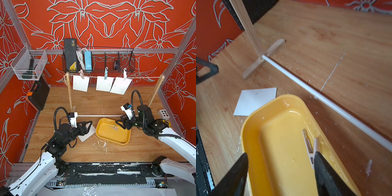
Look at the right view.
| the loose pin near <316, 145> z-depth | 0.239 m |
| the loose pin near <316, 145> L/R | right |
